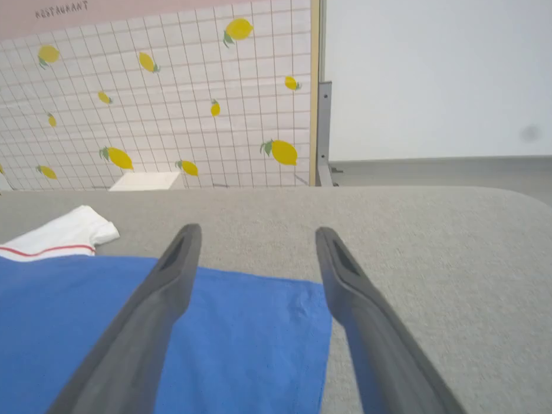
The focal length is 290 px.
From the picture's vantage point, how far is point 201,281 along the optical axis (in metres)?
0.273

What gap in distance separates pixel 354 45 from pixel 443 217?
63.2 centimetres

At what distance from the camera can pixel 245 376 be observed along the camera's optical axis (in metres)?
0.213

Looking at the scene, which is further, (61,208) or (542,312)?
(61,208)

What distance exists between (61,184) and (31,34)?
480 millimetres

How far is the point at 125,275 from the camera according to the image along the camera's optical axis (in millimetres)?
284

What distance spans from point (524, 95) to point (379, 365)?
1.092 metres

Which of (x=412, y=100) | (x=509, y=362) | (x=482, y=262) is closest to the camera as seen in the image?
(x=509, y=362)

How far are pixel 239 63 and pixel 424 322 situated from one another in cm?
68.0

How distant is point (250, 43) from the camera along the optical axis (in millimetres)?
686

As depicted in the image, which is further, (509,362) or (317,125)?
(317,125)

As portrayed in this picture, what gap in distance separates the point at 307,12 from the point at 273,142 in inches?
12.49

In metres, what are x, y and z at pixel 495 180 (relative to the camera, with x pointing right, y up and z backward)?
(0.688, 0.082, -0.966)

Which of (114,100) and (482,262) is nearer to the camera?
(482,262)

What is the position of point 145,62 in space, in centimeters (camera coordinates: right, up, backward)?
(-34.1, 37.8, -72.3)

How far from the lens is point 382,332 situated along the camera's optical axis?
0.070 metres

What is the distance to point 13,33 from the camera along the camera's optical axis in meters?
0.688

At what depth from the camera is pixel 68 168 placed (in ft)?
3.066

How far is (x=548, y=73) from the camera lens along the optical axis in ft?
2.670

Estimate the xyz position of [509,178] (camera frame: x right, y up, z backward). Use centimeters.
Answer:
(73.7, 9.1, -97.3)

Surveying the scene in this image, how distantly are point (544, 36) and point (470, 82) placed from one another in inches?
7.38

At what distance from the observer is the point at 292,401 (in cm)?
20.1

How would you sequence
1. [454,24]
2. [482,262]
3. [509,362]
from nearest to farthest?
[509,362] → [482,262] → [454,24]
